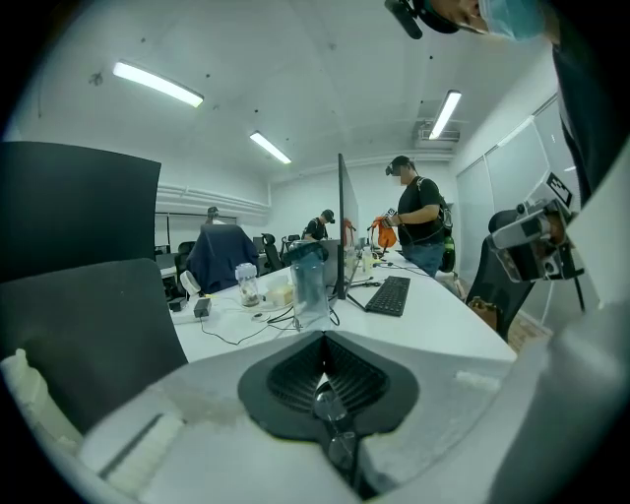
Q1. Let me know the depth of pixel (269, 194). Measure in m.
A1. Roughly 3.90 m

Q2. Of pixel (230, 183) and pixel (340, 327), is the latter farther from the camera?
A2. No

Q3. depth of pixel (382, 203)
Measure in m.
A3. Roughly 3.02 m

